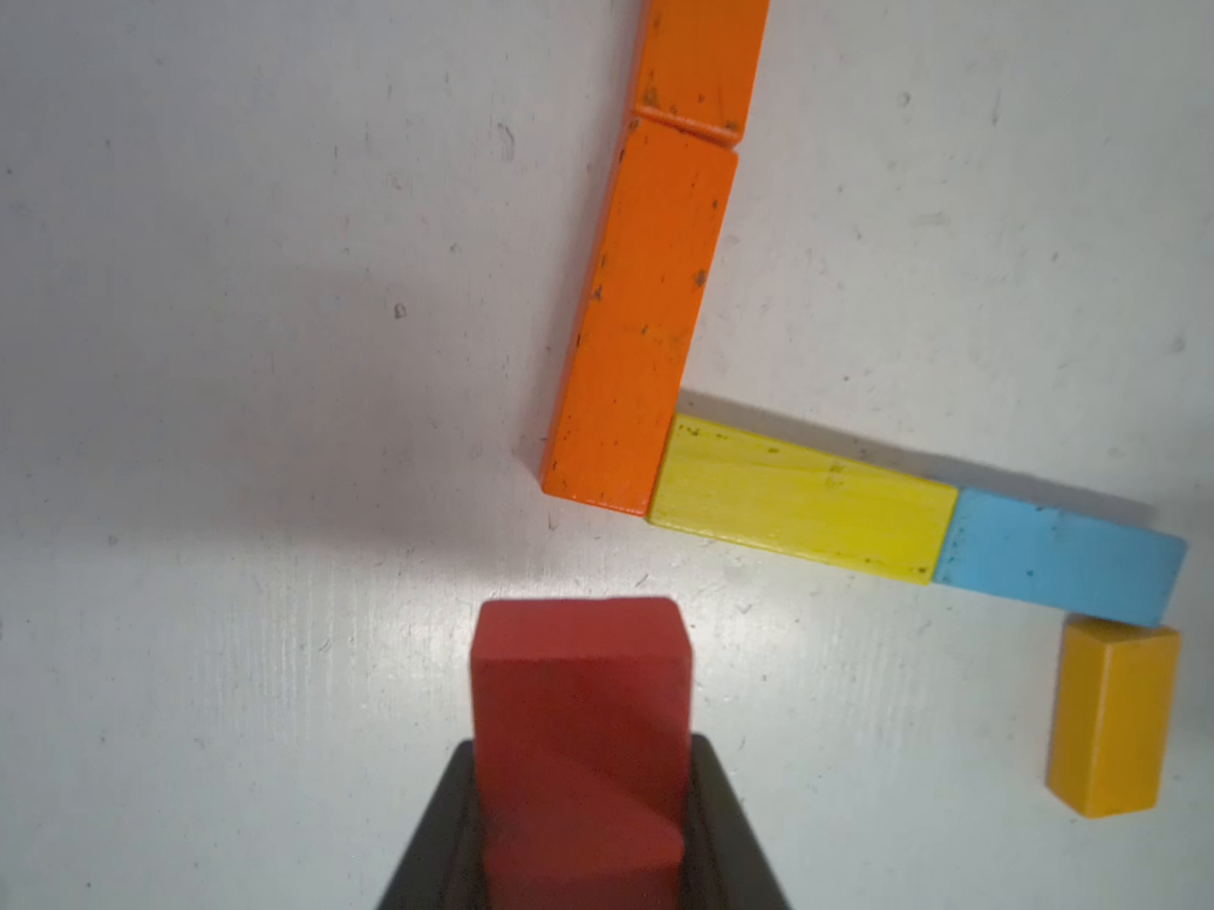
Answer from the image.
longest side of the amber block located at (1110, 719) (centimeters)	6
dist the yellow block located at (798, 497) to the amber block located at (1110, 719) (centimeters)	14
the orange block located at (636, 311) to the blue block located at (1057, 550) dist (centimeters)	14
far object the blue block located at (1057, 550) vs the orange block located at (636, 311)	blue block
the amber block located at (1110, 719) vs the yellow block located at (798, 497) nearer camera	yellow block
